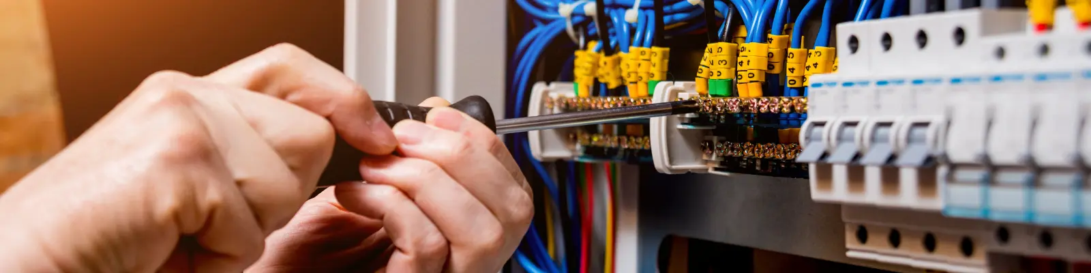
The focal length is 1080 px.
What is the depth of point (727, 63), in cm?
55.7
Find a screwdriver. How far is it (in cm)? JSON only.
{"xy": [496, 125], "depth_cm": 51.1}
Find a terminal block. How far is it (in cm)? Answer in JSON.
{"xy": [728, 134], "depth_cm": 58.1}
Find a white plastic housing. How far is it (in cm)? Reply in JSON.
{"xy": [674, 136], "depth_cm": 58.1}
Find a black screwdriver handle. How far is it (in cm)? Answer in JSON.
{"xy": [393, 116], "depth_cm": 47.5}
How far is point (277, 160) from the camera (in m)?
0.43
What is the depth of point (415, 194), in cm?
46.7
